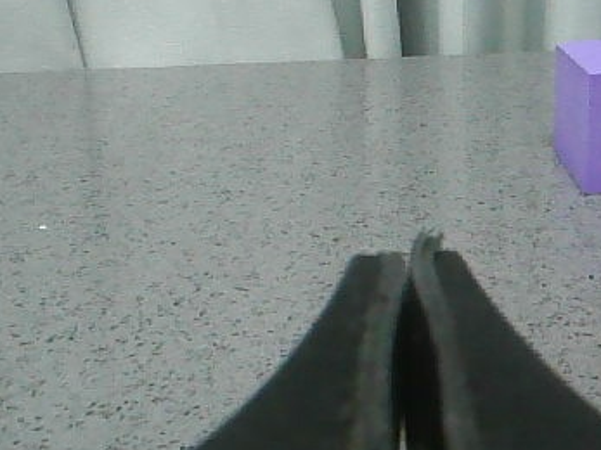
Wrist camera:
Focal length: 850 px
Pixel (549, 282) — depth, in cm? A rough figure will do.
Roughly 32 cm from the viewpoint.
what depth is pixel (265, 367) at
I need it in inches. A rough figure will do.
11 in or so.
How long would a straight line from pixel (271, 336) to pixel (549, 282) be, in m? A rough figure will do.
It's about 0.11 m.
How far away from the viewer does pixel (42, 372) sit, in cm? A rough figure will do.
Pixel (42, 372) sits about 30 cm away.
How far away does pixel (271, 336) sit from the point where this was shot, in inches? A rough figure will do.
It's 12 in away.
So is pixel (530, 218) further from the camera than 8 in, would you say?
yes
